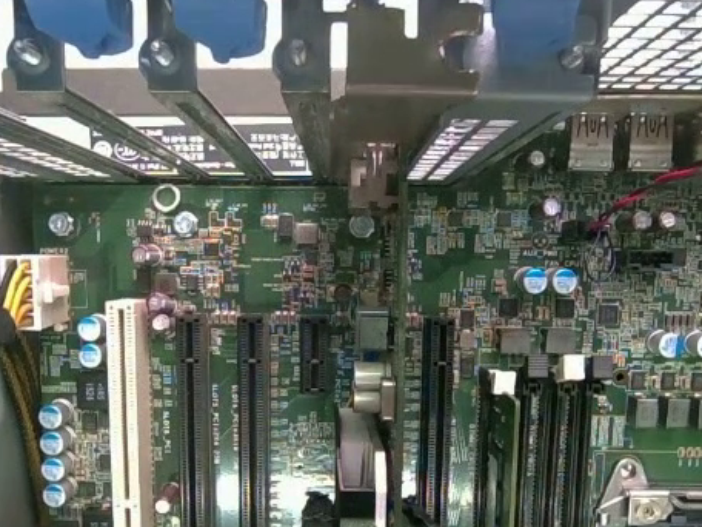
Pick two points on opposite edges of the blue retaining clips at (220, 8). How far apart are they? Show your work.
True size ≈ 1.2 cm
Edge pixels: (174, 8), (267, 8)
Size in pixels = 267 - 174 = 93 px
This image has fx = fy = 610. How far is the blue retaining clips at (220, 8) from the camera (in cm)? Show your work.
Distance = focal length × true size / size in pixels = 610 × 1.2 / 93 = 7.9 cm
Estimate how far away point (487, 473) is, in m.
0.207
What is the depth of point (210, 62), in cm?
9.0
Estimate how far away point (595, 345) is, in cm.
20.2
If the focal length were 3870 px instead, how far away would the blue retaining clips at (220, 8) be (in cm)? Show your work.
Distance = focal length × true size / size in pixels = 3870 × 1.2 / 93 = 49.9 cm
